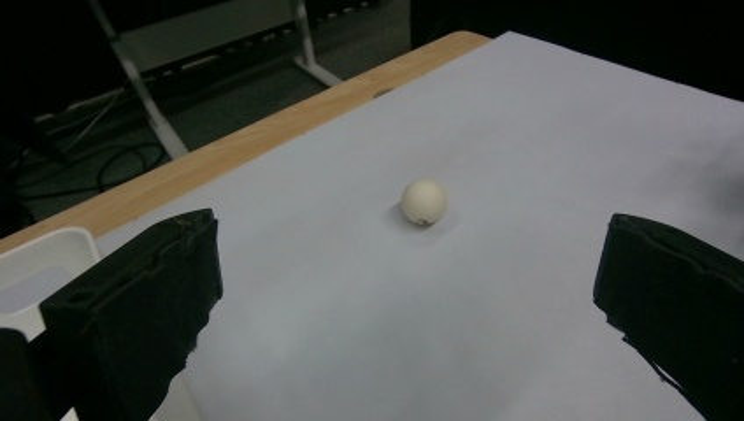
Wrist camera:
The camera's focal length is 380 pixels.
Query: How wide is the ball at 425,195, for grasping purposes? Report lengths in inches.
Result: 1.5
